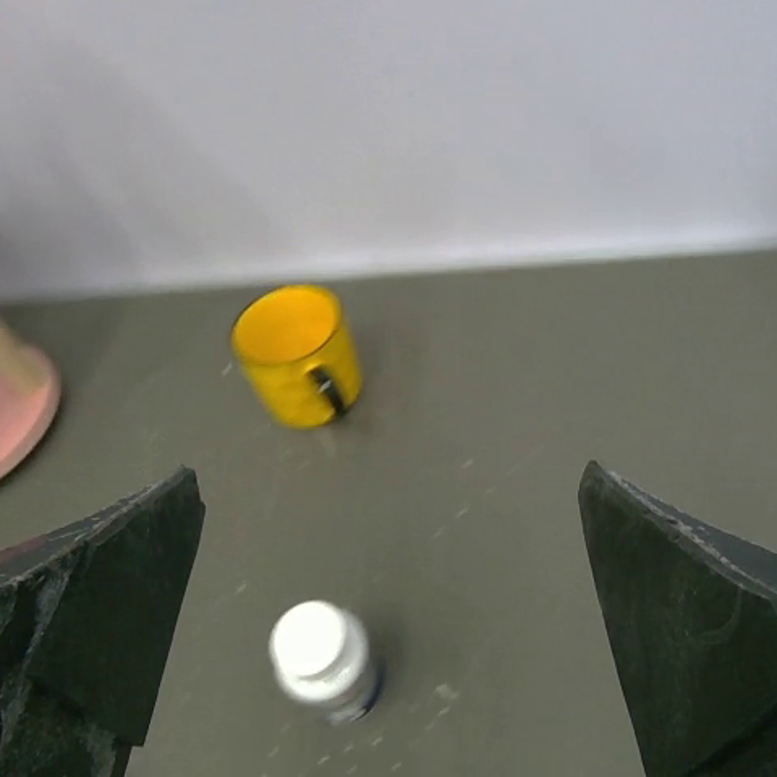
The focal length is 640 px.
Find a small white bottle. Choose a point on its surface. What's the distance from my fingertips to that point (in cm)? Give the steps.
Where the fingertips would meet: pixel (391, 480), depth ≈ 14.9 cm
Small white bottle: pixel (327, 670), depth ≈ 32.5 cm
Ahead = object depth − fingertip depth = 32.5 − 14.9 = 17.6 cm
Right of the fingertips ≈ -3.8 cm
Down from the fingertips ≈ 12.3 cm
Total distance = √(ahead² + right² + down²) = √(17.6² + (-3.8)² + 12.3²) = 21.8 cm
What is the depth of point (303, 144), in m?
0.58
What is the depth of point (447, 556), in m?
0.44
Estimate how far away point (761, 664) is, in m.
0.08
